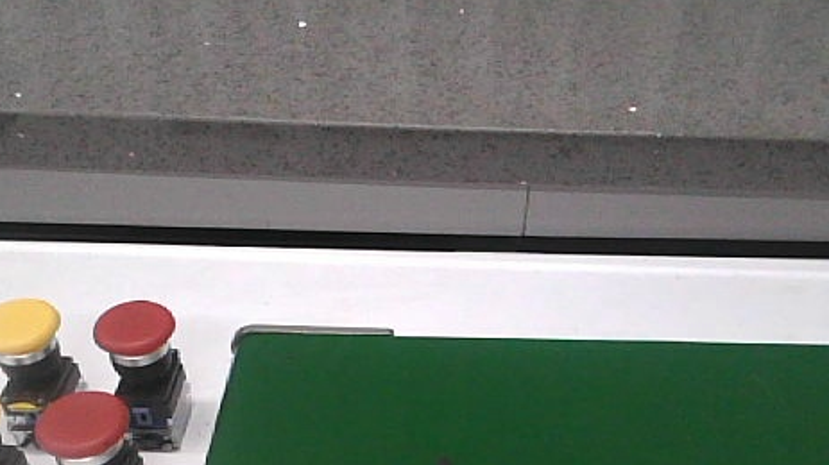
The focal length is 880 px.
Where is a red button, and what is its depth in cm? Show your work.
Pixel: (133, 328)
Edge pixels: (95, 329), (174, 329)
Size in pixels = 174 - 95 = 79 px
Real size ≈ 3.8 cm
Depth = focal length · real size / size in pixels = 880 · 3.8 / 79 = 42.3 cm
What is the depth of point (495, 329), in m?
0.549
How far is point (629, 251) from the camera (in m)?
0.618
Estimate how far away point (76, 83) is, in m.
0.570
